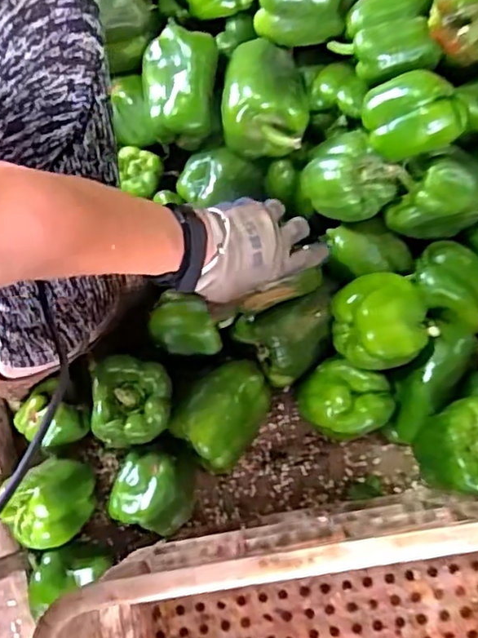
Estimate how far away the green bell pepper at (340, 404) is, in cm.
62.3
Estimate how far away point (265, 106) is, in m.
0.60
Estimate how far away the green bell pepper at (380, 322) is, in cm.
57.7
